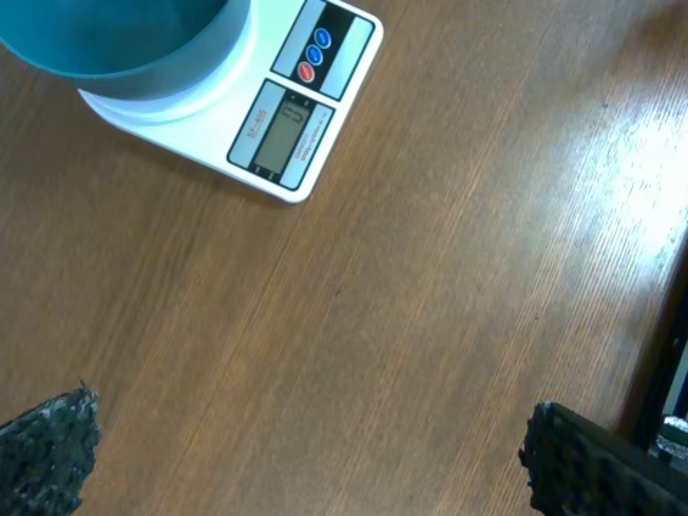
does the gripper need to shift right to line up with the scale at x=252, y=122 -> no
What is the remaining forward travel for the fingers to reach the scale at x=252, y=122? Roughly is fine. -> about 27 centimetres
